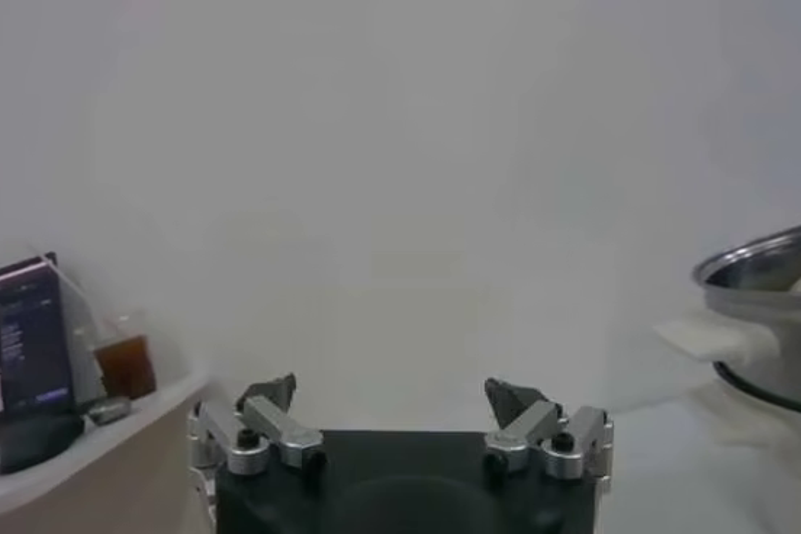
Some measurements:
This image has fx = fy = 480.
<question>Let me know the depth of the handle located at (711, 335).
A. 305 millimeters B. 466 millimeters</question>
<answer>A</answer>
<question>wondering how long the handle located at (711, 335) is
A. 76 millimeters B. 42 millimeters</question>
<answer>A</answer>
